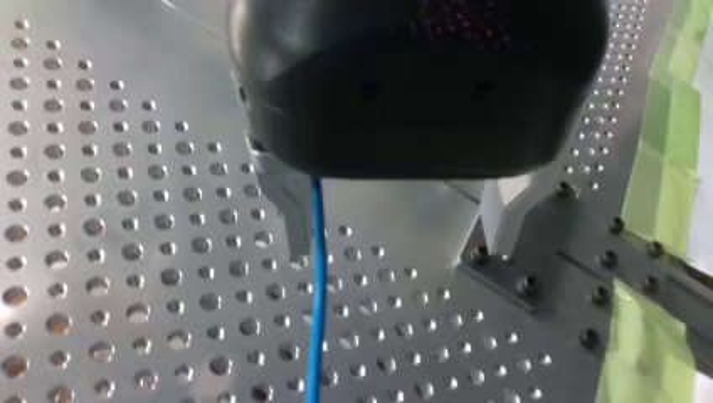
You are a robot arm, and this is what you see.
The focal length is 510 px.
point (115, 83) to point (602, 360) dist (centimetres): 29
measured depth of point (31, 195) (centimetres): 22
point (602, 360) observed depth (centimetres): 27
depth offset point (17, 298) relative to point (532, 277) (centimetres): -8
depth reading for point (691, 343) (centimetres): 30
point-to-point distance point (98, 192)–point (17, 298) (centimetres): 6
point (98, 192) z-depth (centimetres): 23
